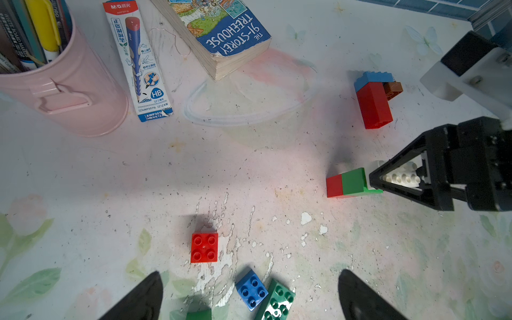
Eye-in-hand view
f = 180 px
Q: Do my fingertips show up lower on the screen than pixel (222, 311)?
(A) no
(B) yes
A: A
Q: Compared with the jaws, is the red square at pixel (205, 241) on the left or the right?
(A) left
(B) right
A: A
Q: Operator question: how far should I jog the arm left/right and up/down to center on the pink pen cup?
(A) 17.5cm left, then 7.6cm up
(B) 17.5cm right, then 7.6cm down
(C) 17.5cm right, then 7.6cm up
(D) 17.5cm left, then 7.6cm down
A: A
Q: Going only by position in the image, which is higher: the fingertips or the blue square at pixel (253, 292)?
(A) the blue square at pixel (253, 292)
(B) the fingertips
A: B
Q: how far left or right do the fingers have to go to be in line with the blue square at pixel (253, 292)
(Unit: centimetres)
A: 0.4cm right
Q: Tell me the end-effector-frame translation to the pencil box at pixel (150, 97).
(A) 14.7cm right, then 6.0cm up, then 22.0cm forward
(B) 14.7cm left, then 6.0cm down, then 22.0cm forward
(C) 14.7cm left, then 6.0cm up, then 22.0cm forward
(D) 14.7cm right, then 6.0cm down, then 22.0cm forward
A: C
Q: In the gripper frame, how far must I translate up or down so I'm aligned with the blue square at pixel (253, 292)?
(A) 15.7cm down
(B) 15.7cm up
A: A
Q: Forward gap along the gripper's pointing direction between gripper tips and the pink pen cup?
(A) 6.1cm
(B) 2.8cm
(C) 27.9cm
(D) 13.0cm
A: D
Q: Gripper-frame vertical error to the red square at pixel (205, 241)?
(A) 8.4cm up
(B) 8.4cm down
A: B
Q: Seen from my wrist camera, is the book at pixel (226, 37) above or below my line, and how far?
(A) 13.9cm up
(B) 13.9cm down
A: A
